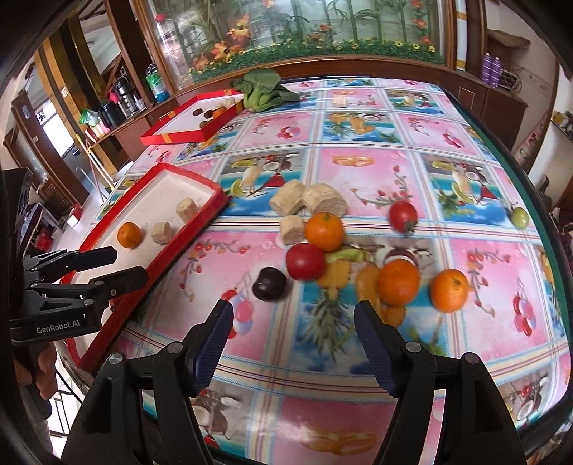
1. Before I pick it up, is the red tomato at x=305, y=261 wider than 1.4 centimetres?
Yes.
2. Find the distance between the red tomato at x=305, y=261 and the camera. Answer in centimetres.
17.0 centimetres.
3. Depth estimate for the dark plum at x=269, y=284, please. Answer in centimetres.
16.8 centimetres.
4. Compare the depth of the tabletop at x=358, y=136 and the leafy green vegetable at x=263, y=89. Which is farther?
The leafy green vegetable.
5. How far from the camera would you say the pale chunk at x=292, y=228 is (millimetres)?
193 millimetres.
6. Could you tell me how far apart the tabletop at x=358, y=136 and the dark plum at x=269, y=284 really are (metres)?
0.267 metres.
